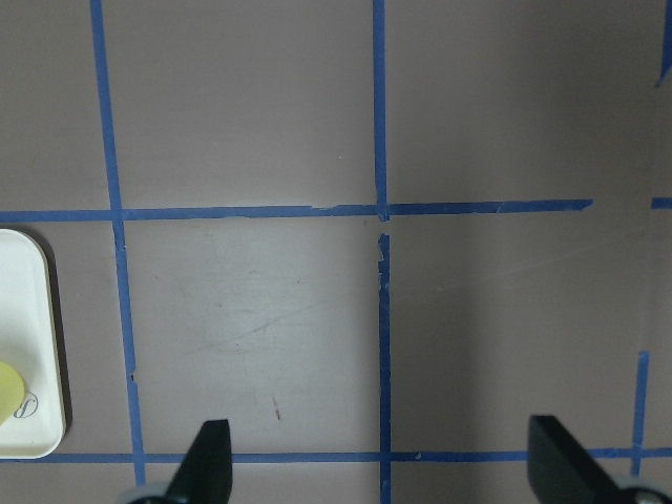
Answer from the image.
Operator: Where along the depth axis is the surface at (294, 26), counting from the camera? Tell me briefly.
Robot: Roughly 41.3 centimetres.
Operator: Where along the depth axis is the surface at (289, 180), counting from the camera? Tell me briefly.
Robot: Roughly 43.3 centimetres.
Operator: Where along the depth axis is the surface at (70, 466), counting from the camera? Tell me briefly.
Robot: Roughly 48.0 centimetres.
